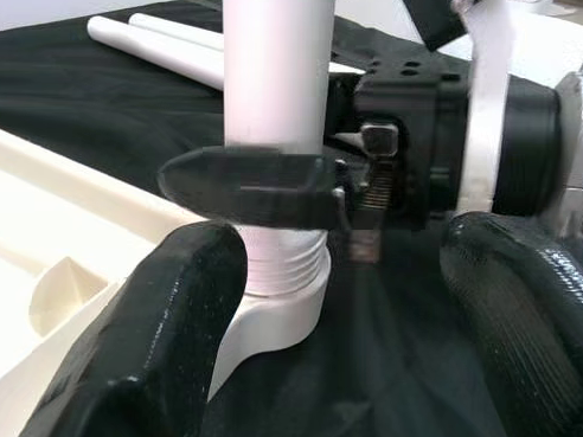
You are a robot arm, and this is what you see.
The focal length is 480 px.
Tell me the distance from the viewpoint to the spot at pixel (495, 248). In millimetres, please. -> 80mm.
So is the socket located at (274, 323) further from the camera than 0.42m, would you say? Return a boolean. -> False
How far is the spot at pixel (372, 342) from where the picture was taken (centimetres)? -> 24.3cm.
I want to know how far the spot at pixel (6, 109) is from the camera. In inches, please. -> 15.3in.
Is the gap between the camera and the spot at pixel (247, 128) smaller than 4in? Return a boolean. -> False
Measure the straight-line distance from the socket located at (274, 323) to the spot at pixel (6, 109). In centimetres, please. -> 31.2cm.
